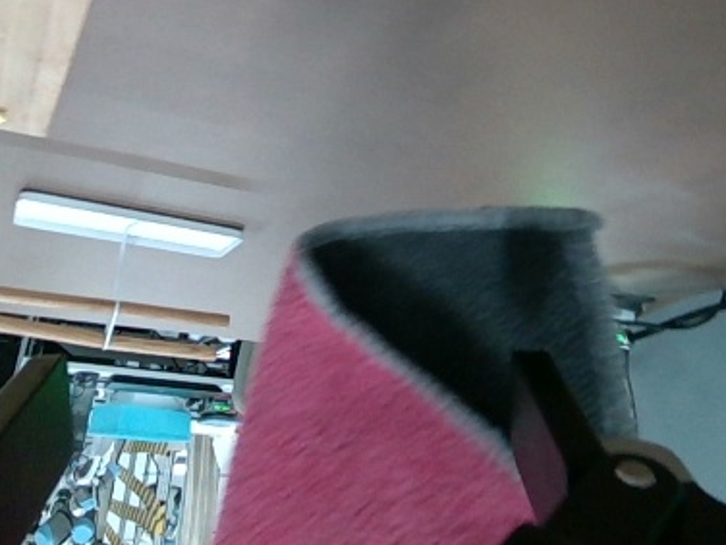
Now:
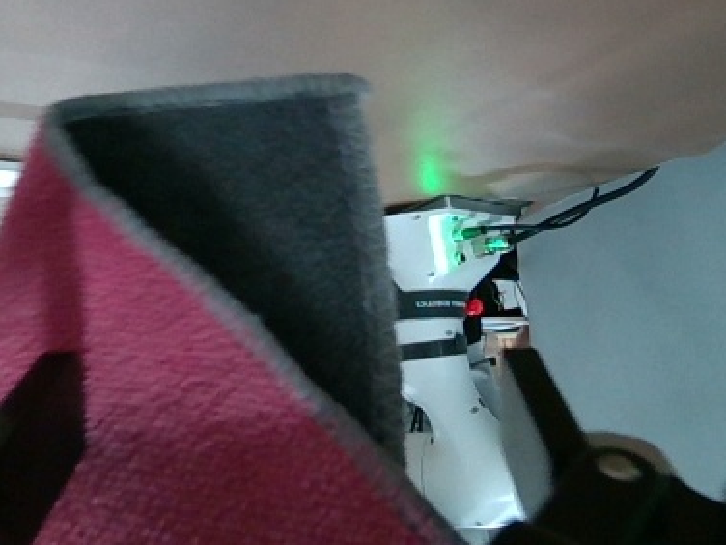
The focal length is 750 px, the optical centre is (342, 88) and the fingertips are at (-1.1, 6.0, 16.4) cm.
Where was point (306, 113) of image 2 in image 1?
[539, 243]
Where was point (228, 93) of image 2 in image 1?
[461, 220]
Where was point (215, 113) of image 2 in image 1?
[448, 236]
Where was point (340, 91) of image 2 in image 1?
[574, 227]
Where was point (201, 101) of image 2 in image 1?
[435, 226]
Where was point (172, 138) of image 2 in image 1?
[409, 257]
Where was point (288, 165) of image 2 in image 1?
[522, 286]
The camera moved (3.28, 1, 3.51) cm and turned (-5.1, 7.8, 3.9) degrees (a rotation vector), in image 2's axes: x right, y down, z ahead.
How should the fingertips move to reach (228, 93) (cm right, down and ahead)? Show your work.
Same point in image 1: (461, 220)
Lens distortion: small
Corrected for the turn = (461, 220) rotated by (5.1, -7.8, -3.9) degrees = (363, 146)
Disparity in x = 363 - 228 = 135 px
Pixels from centre = 363 - 342 = 21 px
Depth = (focal length * move right - pixels from centre * move ahead) / disparity = (750 * 3.28 - 21 * 3.51) / 135 = (2460 - 73.71) / 135 = 2386.29 / 135 = 17.7 cm
Right of the camera = (x - centre x) * depth / focal length = (228 - 342) * 17.7 / 750 = -2.7 cm
Down from the camera = (y - centre y) * depth / focal length = (93 - 88) * 17.7 / 750 = 0.1 cm
Offset = (right, down, depth) - fingertips = (-2.7, 0.1, 17.7) - (-1.1, 6.0, 16.4) = (-1.6, -5.9, 1.3) cm
Is that point where the fingertips would close? no
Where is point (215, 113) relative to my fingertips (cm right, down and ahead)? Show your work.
Same point in image 1: (448, 236)
Lens distortion: small
Corrected for the turn = (448, 236) rotated by (5.1, -7.8, -3.9) degrees = (352, 163)
Disparity in x = 352 - 215 = 137 px
Pixels from centre = 352 - 342 = 10 px
Depth = (focal length * move right - pixels from centre * move ahead) / disparity = (750 * 3.28 - 10 * 3.51) / 137 = (2460 - 35.1) / 137 = 2424.9 / 137 = 17.7 cm
Right of the camera = (x - centre x) * depth / focal length = (215 - 342) * 17.7 / 750 = -3.0 cm
Down from the camera = (y - centre y) * depth / focal length = (113 - 88) * 17.7 / 750 = 0.6 cm
Offset = (right, down, depth) - fingertips = (-3.0, 0.6, 17.7) - (-1.1, 6.0, 16.4) = (-1.9, -5.4, 1.3) cm
Is that point where the fingertips would close? no
